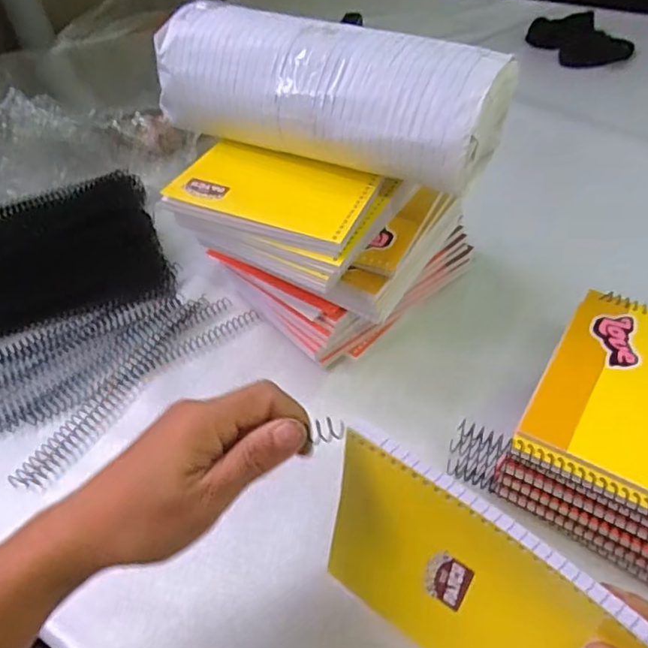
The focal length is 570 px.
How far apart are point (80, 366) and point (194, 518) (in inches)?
12.06

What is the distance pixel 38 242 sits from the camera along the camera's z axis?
1.861ft

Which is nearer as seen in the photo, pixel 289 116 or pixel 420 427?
pixel 289 116

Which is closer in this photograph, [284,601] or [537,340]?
[284,601]

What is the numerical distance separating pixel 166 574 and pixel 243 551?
0.176ft

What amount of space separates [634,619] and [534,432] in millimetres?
143

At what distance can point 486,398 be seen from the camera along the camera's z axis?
460 mm

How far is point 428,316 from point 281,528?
238mm

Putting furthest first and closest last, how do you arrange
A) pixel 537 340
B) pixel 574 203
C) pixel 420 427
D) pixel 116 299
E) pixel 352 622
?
pixel 574 203 > pixel 116 299 > pixel 537 340 > pixel 420 427 > pixel 352 622

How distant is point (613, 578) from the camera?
366 mm

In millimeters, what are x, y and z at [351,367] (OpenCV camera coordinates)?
(24, 38, 498)

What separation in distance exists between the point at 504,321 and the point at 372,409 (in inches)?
6.10

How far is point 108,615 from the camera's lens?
1.205ft

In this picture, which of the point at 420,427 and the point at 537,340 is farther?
the point at 537,340

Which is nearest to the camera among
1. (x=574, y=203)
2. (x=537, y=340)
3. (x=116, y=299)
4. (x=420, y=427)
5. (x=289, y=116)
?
(x=289, y=116)

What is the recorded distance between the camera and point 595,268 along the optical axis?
55.7 centimetres

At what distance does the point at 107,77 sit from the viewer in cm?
95.7

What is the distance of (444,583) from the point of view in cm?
31.0

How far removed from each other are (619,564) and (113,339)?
44.4 cm

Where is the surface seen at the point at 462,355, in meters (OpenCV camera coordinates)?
(0.121, 0.028, 0.494)

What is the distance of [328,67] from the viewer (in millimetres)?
385

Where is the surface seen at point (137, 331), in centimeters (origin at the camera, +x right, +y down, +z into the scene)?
(-17.5, 0.7, 53.1)

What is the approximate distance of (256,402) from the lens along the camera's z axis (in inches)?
11.13
